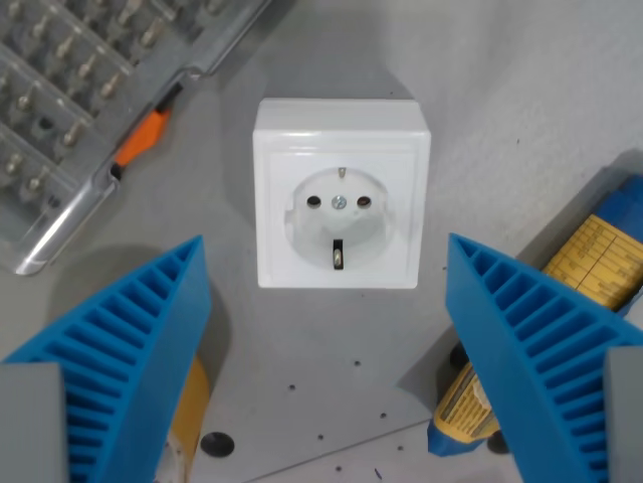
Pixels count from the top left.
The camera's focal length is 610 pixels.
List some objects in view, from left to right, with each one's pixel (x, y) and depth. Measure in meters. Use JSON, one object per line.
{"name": "clear plastic organizer box", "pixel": [77, 77], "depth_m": 0.224}
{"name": "white power socket", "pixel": [340, 185], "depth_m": 0.228}

